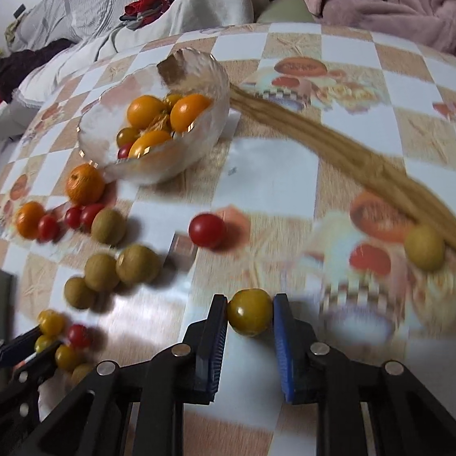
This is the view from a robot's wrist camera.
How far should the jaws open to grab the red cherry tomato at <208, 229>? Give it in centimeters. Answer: 2.1
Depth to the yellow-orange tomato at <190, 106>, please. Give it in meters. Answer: 0.156
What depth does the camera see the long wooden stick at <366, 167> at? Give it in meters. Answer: 0.144
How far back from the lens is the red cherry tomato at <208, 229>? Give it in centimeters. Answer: 13.8
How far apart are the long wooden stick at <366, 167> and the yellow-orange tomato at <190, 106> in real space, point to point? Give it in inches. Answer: 5.0
